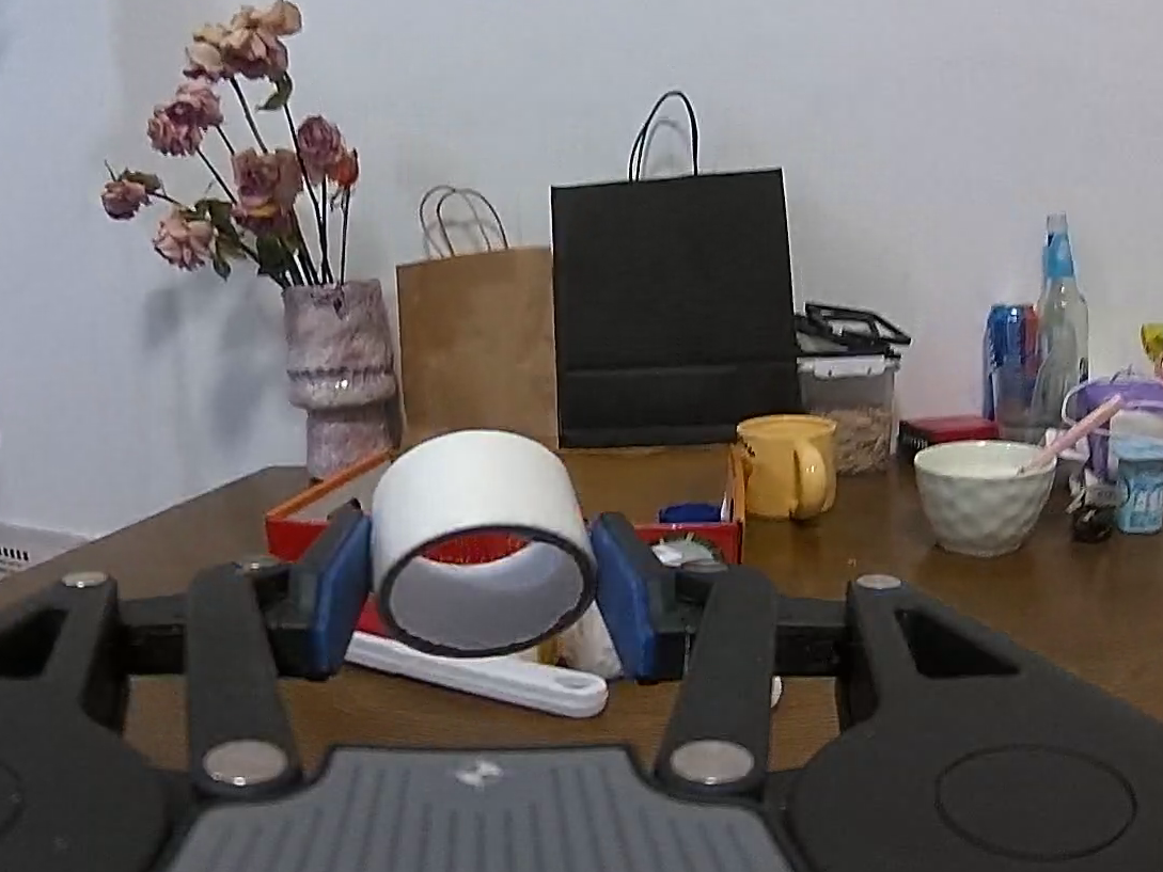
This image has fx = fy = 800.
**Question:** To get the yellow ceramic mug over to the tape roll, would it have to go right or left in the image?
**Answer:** Left.

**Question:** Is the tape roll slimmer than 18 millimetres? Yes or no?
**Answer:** No.

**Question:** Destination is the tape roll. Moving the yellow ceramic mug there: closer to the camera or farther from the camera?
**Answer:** Closer.

